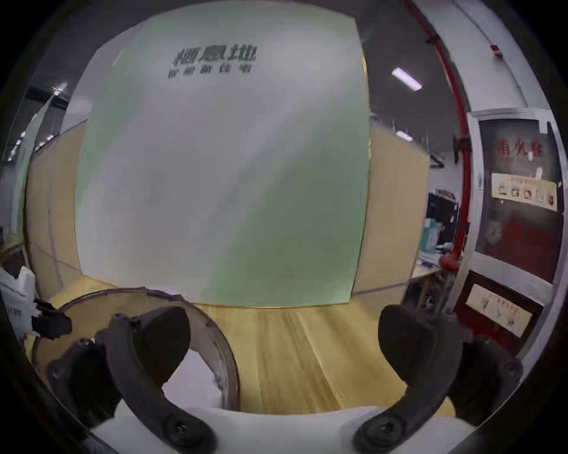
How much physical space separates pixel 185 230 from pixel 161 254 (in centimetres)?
11.6

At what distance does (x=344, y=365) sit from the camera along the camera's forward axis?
28.6 cm

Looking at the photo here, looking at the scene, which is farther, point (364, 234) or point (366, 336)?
point (364, 234)

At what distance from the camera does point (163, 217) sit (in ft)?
1.313

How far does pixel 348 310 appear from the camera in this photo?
503 millimetres

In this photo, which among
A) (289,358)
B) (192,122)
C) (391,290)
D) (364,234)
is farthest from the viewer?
(391,290)

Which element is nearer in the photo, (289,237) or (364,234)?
(289,237)

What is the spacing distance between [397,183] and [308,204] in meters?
0.395

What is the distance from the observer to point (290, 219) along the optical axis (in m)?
0.467

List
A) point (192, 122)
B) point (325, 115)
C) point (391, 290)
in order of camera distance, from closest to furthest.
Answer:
1. point (192, 122)
2. point (325, 115)
3. point (391, 290)

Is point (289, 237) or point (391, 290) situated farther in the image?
point (391, 290)

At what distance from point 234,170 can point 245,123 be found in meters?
0.141

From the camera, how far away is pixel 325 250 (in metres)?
0.501

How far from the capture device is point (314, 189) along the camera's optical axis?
465 mm

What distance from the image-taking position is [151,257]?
0.407 metres

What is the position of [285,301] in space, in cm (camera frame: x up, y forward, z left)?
(-23.7, 50.5, -0.6)

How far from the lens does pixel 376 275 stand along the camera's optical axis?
601mm

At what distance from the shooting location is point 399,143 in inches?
20.57

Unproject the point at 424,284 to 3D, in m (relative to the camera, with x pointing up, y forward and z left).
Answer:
(-0.429, 0.927, -1.055)

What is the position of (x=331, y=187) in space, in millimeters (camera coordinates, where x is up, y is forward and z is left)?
(116, 473, -139)

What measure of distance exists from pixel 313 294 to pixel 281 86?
0.668 meters

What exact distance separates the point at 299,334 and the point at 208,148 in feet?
1.839

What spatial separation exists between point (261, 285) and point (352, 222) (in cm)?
34.1
